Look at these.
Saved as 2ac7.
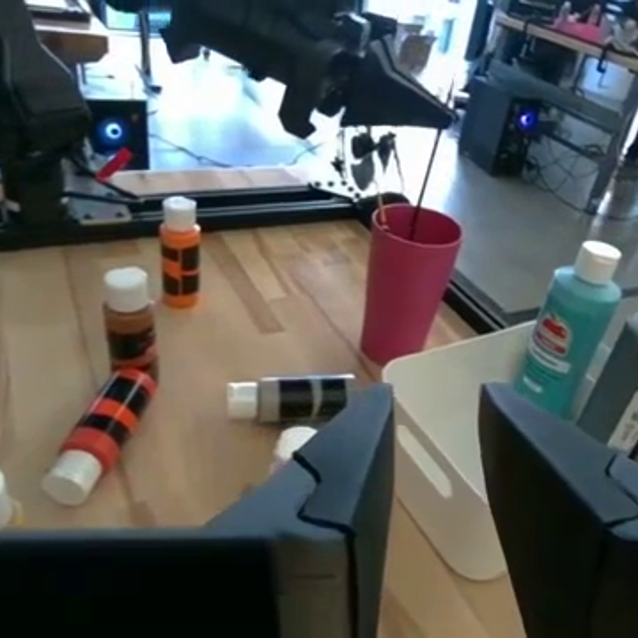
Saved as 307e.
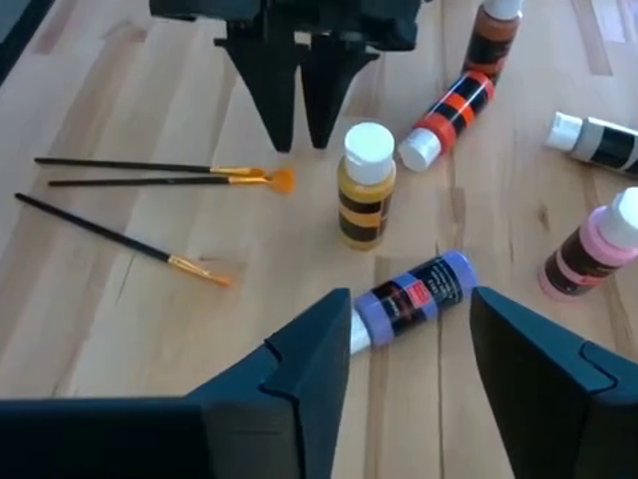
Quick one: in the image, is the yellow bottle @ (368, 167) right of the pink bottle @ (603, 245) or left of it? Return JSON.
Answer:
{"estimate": "left"}
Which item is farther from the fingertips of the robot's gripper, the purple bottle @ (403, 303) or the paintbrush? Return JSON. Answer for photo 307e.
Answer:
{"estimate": "paintbrush"}
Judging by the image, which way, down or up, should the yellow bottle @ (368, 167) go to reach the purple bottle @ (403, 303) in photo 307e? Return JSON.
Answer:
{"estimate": "down"}
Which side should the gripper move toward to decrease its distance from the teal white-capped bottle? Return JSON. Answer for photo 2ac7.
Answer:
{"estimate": "right"}
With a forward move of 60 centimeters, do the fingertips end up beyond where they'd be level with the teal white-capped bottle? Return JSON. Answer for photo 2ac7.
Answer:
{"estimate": true}
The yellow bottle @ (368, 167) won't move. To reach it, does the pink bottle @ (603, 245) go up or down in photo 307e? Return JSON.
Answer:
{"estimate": "up"}
